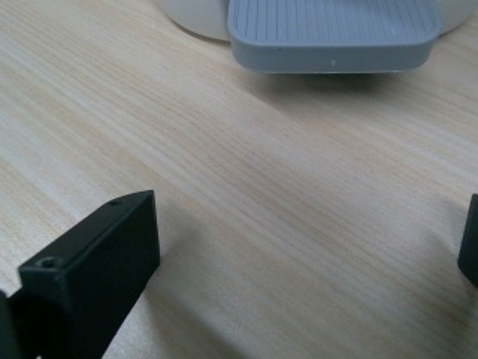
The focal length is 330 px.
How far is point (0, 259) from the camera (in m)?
0.098
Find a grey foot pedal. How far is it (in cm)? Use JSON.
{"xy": [295, 36], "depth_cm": 9.8}
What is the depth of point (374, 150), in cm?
11.7
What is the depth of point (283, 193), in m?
0.109
